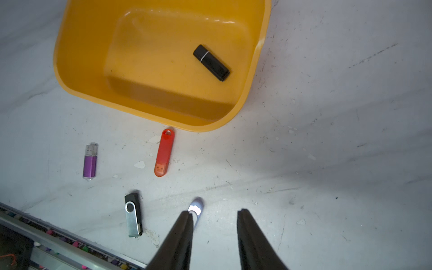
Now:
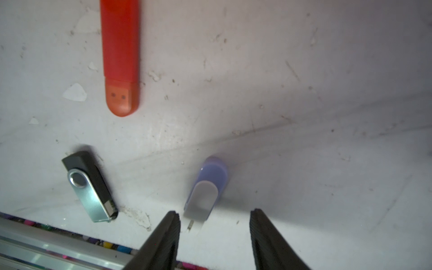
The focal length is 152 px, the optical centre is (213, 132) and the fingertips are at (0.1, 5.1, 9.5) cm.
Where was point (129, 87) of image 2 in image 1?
[165, 164]
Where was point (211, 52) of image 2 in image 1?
[198, 153]
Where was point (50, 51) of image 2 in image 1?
[135, 147]
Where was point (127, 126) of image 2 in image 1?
[159, 181]
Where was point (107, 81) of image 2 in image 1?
[156, 161]
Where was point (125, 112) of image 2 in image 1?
[160, 175]
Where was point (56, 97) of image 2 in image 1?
[130, 165]
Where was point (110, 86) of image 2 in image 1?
[157, 163]
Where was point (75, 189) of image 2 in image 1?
[126, 213]
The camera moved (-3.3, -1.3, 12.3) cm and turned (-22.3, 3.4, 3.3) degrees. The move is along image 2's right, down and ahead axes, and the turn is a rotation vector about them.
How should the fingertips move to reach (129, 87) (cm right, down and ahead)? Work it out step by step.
Match in image 1: (165, 164)
Lens distortion: small
Corrected for the turn = (165, 164) rotated by (22.3, -3.4, -3.3) degrees = (155, 107)
Parallax in x = 155 − 129 = 26 px
Pixels from centre = 155 − 213 = -58 px
Depth = (focal length × move right − pixels from centre × move ahead) / parallax = (152 × (-3.3) − (-58) × 12.3) / 26 = (-501.6 − (-713.4)) / 26 = 211.8 / 26 = 8.1 cm
Right of the camera = (x − centre x) × depth / focal length = (129 − 213) × 8.1 / 152 = -4.5 cm
Down from the camera = (y − centre y) × depth / focal length = (87 − 132) × 8.1 / 152 = -2.4 cm
From the fingertips = (right, down, depth) − fingertips = (-4.5, -2.4, 8.1) − (0.1, 5.1, 9.5) = (-4.6, -7.5, -1.4) cm
Is that point where the fingertips would close? no
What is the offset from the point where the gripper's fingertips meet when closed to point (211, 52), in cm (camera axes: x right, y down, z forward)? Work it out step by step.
Match in image 1: (198, 153)
Lens distortion: small, but non-square pixels can throw off triangulation
Estimated depth ≈ 8.1 cm
Right of the camera ≈ -0.1 cm
Down from the camera ≈ -4.0 cm
From the fingertips = (right, down, depth) − fingertips = (-0.1, -4.0, 8.1) − (0.1, 5.1, 9.5) = (-0.2, -9.1, -1.4) cm
Is that point where the fingertips would close? no
